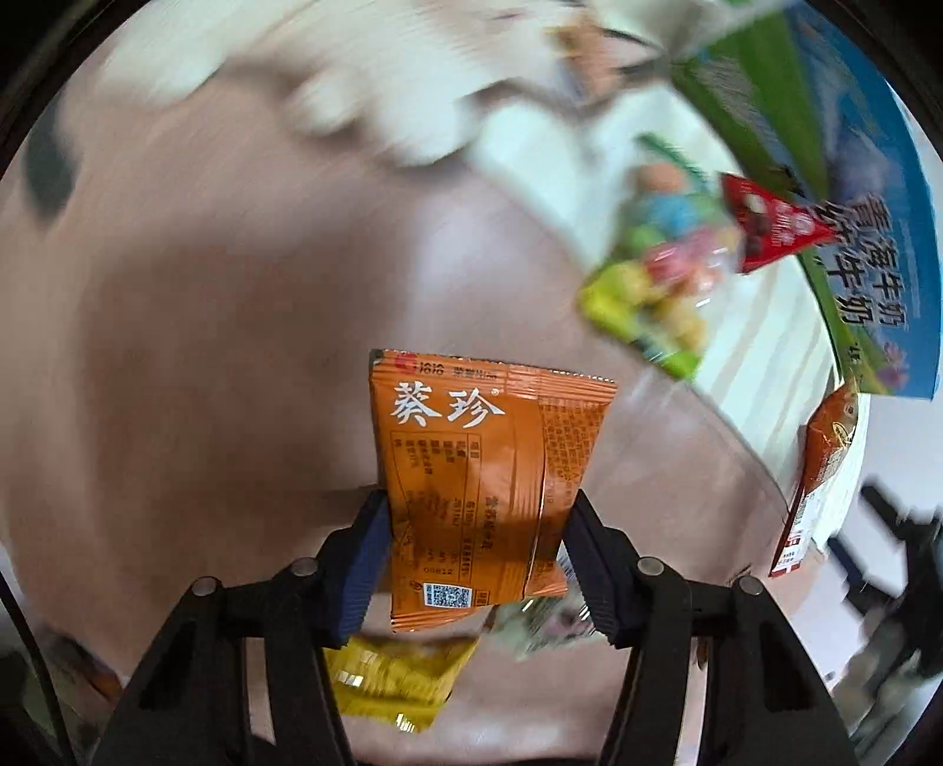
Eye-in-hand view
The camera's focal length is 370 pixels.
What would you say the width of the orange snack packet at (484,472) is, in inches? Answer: 2.3 in or so.
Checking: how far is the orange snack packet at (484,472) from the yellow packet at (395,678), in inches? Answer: About 5.6 in, straight-line.
